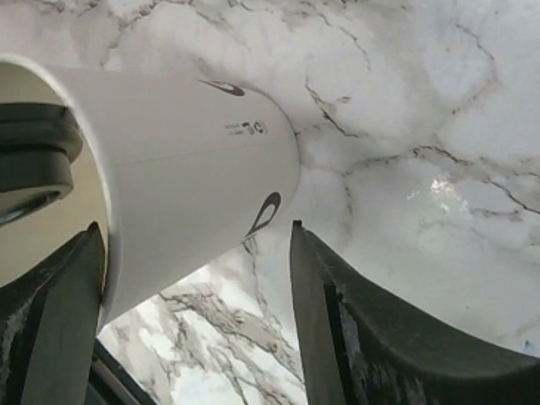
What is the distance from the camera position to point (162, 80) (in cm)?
18.8

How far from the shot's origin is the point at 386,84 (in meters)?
0.21

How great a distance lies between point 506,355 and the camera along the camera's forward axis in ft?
0.25

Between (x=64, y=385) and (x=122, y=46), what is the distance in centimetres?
21.3

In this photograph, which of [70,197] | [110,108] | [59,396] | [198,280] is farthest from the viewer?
[198,280]

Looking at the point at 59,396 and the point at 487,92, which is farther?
the point at 487,92

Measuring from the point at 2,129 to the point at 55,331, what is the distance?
0.169ft

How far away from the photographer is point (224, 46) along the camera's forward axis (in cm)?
24.7

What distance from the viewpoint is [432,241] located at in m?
0.21

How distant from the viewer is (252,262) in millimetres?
260

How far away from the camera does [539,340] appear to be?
19.4cm

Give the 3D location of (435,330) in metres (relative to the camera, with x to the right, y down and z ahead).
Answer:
(0.023, 0.018, 0.086)

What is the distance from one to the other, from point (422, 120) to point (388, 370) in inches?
5.76

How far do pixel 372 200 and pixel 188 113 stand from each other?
0.08 m

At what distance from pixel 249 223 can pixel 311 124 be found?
49 millimetres

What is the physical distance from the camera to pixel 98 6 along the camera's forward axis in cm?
29.1

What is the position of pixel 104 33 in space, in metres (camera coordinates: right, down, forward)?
(-0.086, -0.088, 0.293)

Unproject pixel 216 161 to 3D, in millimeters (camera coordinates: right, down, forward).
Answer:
(-17, -13, 179)

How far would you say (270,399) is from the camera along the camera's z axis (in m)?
0.27

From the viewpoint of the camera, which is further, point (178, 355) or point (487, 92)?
point (178, 355)

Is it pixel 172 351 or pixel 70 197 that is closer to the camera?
pixel 70 197

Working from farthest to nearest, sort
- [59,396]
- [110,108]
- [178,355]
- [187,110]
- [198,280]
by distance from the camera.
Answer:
[178,355] > [198,280] > [187,110] > [110,108] > [59,396]
